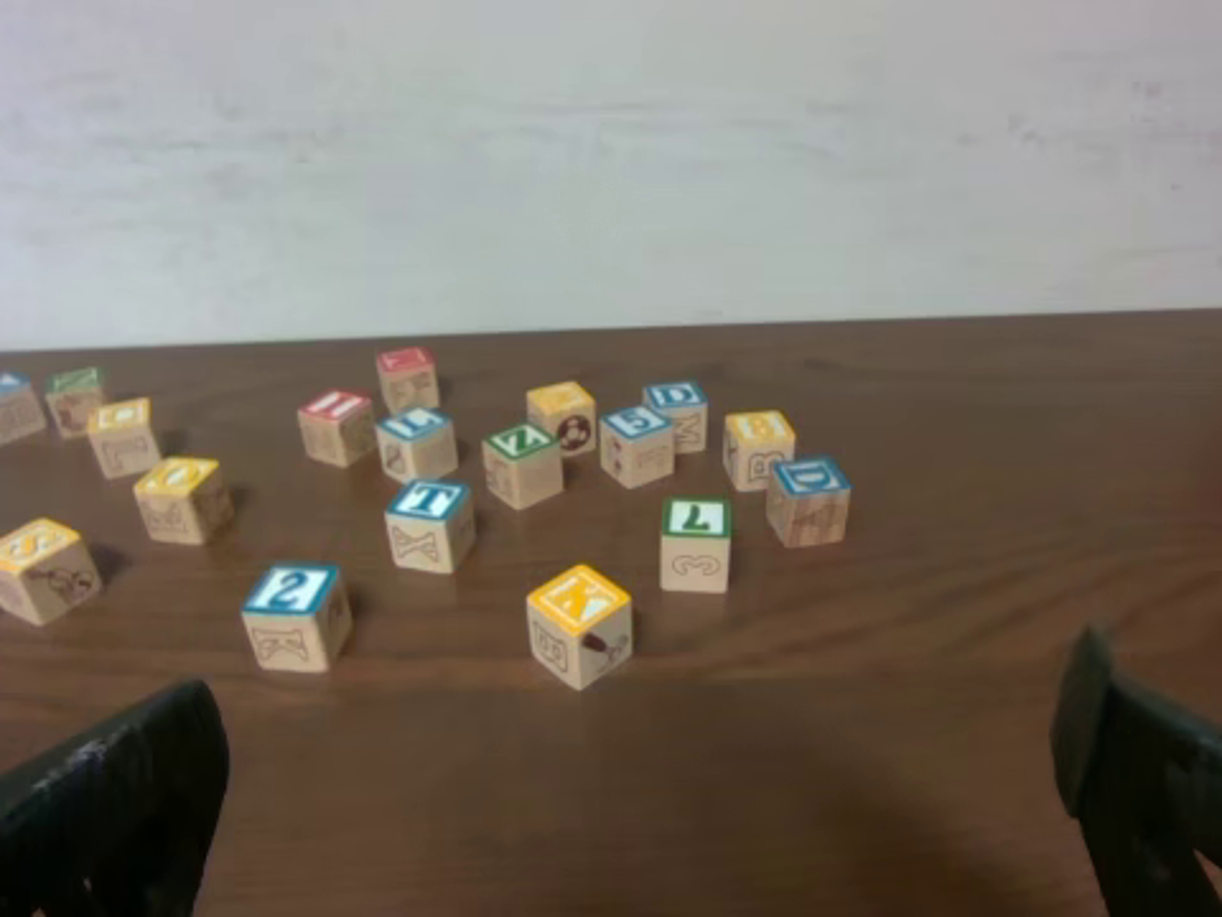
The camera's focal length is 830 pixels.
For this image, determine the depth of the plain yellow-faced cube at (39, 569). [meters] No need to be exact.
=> 0.34 m.
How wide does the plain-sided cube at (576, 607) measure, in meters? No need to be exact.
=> 0.05 m.
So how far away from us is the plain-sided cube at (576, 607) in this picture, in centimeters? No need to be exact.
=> 31 cm.
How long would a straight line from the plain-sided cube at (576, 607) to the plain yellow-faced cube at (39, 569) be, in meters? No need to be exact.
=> 0.23 m.
